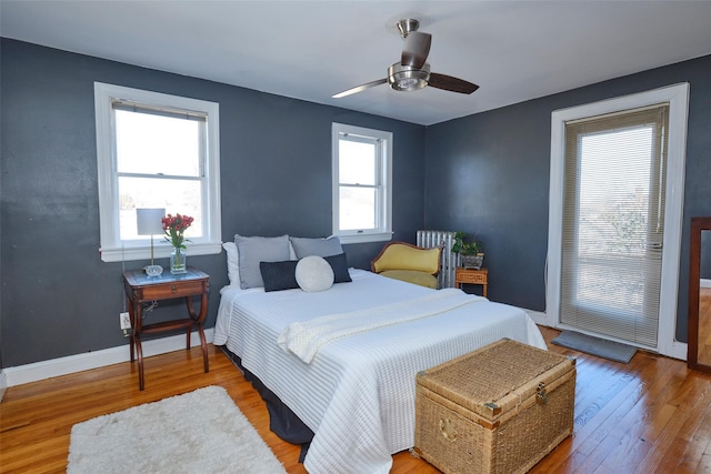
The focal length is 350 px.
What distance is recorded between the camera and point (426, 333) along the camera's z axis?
204 centimetres

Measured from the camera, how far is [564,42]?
101 inches

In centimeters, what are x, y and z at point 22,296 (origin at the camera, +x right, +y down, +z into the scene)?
(-246, 44, 261)

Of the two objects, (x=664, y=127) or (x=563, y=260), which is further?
(x=563, y=260)

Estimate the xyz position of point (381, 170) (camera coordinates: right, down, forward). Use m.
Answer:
(0.35, -0.88, 4.69)

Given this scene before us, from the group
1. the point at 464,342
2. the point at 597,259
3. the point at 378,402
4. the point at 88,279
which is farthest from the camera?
the point at 597,259

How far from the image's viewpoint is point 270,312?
2.54 meters

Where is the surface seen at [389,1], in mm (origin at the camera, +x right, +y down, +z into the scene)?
(196, -1362, 2043)

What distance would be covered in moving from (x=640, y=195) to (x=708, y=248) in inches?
25.6

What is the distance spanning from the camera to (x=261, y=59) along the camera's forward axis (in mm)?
2836

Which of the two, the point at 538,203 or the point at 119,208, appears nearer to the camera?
the point at 119,208

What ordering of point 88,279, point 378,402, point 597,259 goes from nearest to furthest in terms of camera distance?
1. point 378,402
2. point 88,279
3. point 597,259

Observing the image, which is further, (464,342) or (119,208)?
(119,208)

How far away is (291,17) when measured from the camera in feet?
7.27

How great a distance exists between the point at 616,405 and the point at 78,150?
14.1 ft

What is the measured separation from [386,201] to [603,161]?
2.39m

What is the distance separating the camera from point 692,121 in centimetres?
290

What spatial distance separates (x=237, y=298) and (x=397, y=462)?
5.87 ft

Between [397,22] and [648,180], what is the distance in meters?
2.66

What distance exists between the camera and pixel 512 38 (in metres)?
2.50

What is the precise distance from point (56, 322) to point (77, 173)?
1.17m

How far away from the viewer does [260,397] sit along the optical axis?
244cm

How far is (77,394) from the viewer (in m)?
2.49
